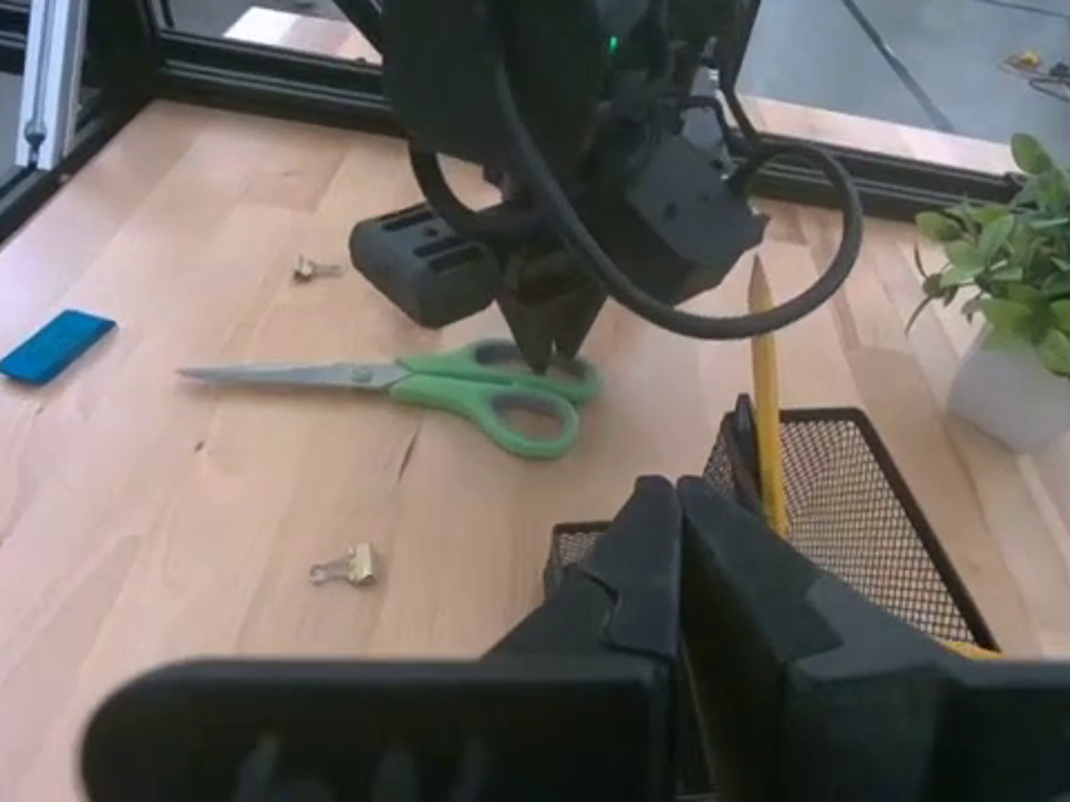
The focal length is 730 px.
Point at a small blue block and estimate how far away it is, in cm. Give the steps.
Position in the image: (74, 330)
Edges: (14, 378), (94, 317)
Apparent span = sqrt((94 - 14)**2 + (378 - 317)**2) = 101 px
Real span ~ 4.3 cm
Distance = focal length * real span / apparent span = 730 * 4.3 / 101 = 31.1 cm
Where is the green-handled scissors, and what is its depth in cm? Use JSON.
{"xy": [462, 379], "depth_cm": 35.7}
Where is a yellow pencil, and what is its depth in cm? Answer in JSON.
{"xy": [770, 426], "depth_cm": 20.9}
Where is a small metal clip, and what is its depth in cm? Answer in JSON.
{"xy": [353, 569], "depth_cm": 28.1}
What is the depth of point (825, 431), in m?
0.249
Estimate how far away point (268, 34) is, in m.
0.573
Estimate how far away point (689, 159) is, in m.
0.289
